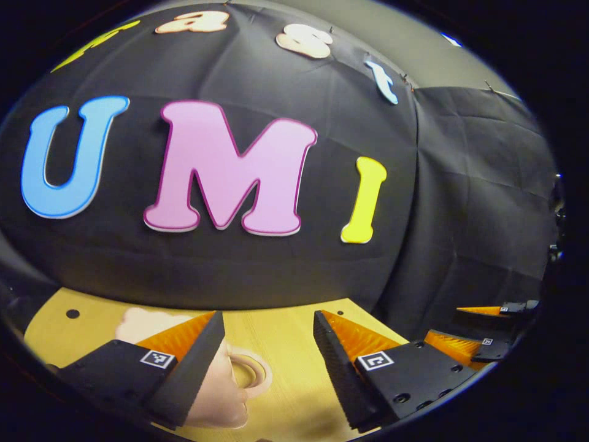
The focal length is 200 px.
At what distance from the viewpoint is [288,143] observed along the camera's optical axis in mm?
454

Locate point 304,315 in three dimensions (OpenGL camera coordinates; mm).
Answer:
(42, -369, -620)

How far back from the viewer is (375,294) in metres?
0.844

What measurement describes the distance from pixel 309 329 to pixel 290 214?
41.7 cm

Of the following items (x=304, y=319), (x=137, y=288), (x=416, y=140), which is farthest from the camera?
(x=416, y=140)

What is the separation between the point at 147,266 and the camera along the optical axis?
0.409 meters

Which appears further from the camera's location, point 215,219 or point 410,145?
point 410,145

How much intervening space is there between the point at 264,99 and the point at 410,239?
34.80 inches

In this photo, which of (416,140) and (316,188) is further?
(416,140)

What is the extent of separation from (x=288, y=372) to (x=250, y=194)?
0.513 m

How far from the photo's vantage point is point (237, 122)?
387 millimetres

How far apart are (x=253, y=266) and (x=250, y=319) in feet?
0.707

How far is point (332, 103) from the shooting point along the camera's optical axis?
1.677 feet

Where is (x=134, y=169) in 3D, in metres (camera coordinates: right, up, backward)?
(-0.343, 0.132, -0.312)

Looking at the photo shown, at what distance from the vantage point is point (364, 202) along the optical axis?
640 mm

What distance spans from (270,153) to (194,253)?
33.7 cm

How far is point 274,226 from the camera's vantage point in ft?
1.660

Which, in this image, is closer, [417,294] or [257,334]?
[257,334]

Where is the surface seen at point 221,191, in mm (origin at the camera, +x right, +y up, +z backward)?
(-162, 77, -421)

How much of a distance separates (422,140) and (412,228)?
536mm

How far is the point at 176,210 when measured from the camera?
1.281 feet

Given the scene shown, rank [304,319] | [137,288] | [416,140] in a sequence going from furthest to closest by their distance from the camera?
1. [416,140]
2. [304,319]
3. [137,288]

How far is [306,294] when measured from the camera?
652 millimetres
